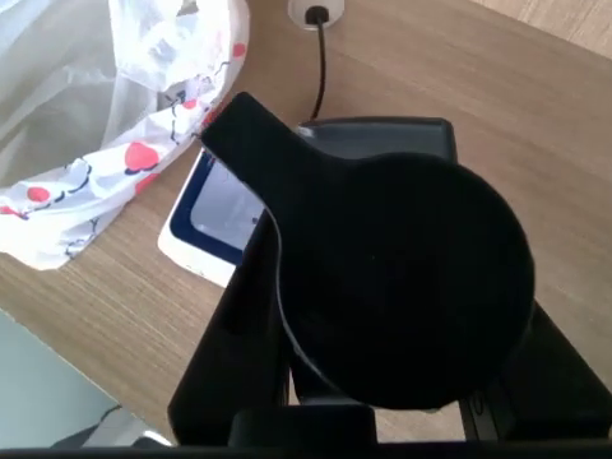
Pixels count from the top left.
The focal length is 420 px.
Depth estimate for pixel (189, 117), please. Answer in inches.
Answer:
Around 12.7in
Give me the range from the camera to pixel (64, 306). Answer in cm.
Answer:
Around 35.8cm
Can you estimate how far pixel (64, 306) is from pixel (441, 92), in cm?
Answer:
Around 38.8cm
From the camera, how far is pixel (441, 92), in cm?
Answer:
Around 39.2cm
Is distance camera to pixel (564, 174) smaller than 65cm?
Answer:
Yes
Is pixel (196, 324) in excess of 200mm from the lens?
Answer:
Yes
